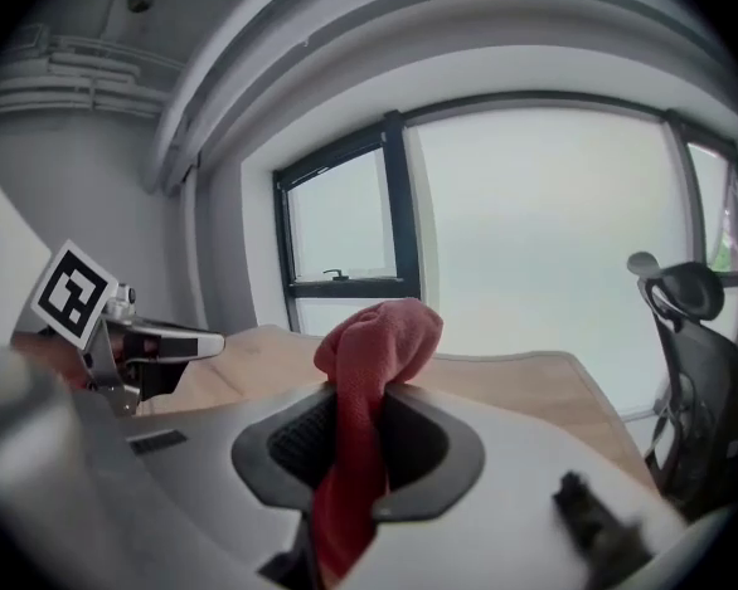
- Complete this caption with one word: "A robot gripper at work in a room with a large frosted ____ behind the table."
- Window
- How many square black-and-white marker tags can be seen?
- Just one tag
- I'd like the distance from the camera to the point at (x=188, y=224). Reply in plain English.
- In this image, the depth of the point at (x=188, y=224) is roughly 1099 mm.
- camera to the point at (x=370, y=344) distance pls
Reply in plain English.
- Looking through the camera, the point at (x=370, y=344) is about 96 mm away.
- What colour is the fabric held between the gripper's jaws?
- The fabric is red.
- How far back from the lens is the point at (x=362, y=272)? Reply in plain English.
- From the viewpoint of this photo, the point at (x=362, y=272) is 1108 mm away.
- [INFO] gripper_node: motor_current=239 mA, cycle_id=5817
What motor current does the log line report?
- The log line reports a motor current of 239 mA.
